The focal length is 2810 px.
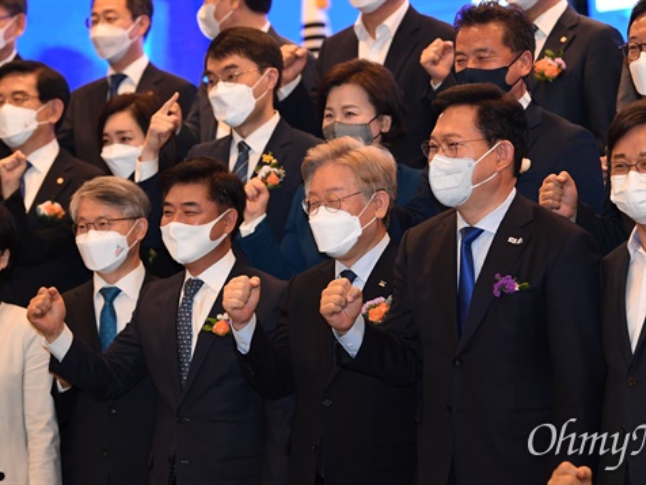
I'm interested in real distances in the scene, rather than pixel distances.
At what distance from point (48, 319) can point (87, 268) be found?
2.39m

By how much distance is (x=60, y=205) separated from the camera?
14.1 m

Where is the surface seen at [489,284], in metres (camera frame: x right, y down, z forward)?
(0.58, 0.15, 9.85)

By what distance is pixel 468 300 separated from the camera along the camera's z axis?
32.9ft

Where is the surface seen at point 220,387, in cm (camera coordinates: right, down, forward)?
(-41, 59, 1136)

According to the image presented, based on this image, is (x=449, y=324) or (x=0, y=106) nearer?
(x=449, y=324)

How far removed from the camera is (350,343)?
9.95 metres

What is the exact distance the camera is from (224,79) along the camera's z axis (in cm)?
1372

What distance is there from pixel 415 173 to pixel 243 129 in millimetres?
1247

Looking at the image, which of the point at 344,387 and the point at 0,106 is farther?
the point at 0,106

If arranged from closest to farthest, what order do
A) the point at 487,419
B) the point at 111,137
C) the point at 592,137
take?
the point at 487,419 < the point at 592,137 < the point at 111,137

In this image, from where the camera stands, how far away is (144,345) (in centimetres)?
1188

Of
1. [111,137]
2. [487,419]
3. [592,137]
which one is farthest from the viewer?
[111,137]

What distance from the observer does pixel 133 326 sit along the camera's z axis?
12.1 metres

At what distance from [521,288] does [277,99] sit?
199 inches

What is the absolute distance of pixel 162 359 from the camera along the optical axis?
11695mm

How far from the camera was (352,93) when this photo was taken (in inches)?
504

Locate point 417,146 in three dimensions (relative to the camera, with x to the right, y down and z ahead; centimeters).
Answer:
(46, -47, 1377)

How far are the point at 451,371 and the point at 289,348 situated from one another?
1.44 metres

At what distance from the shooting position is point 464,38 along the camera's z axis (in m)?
12.3

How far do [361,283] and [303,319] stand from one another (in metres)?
0.34

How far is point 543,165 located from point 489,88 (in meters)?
1.00

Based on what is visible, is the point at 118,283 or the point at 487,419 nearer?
the point at 487,419
